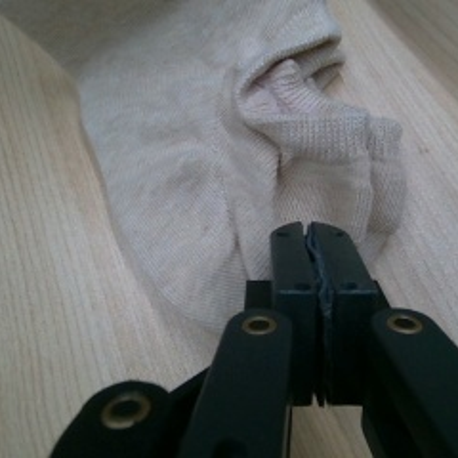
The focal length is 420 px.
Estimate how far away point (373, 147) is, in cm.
11.0
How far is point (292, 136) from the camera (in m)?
0.11
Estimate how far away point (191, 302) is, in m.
0.10
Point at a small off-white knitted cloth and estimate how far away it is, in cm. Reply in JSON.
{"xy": [235, 155], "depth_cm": 11.5}
